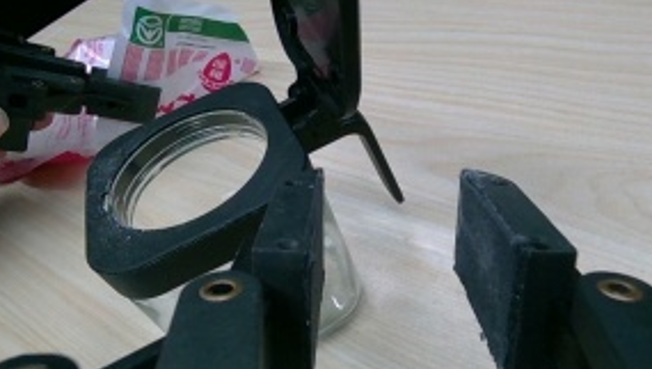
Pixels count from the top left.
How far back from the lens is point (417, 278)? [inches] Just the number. 8
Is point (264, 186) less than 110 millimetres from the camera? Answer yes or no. no
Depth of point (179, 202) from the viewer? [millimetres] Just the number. 286
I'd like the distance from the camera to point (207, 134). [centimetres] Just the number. 20
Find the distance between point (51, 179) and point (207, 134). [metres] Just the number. 0.20
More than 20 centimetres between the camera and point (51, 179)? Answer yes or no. yes
